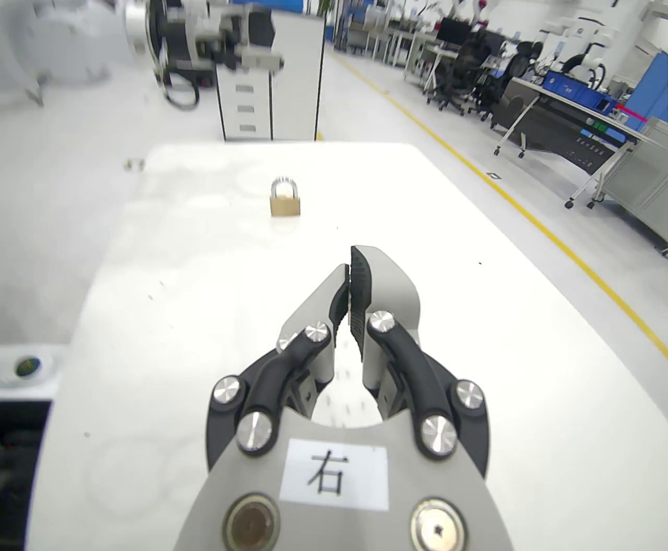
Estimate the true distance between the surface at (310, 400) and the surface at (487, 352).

about 25.3 centimeters

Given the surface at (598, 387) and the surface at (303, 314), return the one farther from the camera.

the surface at (598, 387)

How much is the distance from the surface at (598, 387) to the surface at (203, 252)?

about 48.6 centimeters

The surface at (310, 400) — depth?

about 8.5 centimeters

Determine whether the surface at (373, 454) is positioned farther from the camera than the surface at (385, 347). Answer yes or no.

no

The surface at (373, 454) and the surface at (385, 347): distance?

about 3.3 centimeters

